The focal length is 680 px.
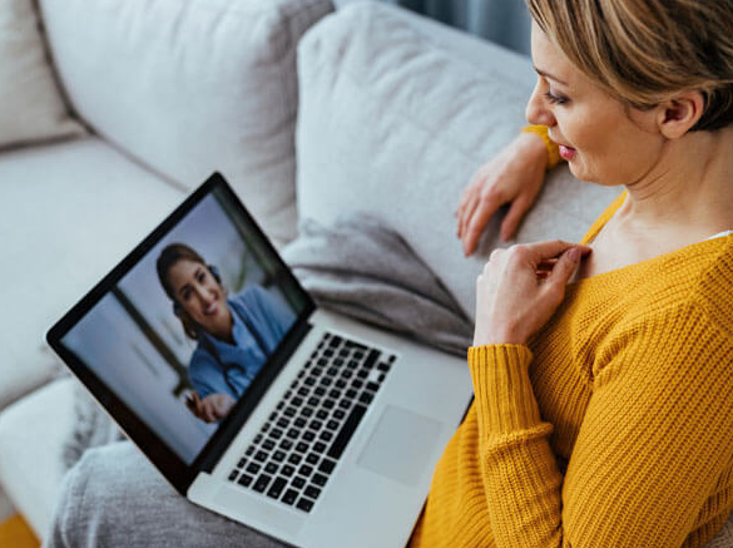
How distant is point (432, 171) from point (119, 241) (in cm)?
87

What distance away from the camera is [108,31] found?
1617 millimetres

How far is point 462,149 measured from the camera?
1.05 meters

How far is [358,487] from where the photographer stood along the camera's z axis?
92cm

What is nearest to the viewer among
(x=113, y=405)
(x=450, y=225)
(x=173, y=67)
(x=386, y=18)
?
(x=113, y=405)

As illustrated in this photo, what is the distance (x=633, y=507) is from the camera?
609 mm

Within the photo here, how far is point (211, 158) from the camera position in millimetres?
1539

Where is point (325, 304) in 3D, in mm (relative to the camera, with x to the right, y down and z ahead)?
(-71, 52, 1167)

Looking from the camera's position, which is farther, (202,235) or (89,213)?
(89,213)

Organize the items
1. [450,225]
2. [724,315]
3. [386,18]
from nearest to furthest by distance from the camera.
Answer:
[724,315] → [450,225] → [386,18]

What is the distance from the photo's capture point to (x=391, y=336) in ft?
3.69

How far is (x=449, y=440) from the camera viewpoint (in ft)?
3.14

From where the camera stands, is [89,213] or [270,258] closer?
[270,258]

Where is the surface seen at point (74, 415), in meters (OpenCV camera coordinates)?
(-0.53, 0.26, 1.22)

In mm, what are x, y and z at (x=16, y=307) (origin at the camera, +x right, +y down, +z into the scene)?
(-749, 73, 1447)

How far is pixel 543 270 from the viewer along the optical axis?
84cm

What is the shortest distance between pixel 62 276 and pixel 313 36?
780mm

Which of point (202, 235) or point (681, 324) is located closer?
point (681, 324)

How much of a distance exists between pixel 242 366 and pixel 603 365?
21.3 inches

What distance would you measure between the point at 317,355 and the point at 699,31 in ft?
2.39

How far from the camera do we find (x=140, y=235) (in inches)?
63.6

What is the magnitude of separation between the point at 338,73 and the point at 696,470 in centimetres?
87

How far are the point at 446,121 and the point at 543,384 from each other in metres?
0.48
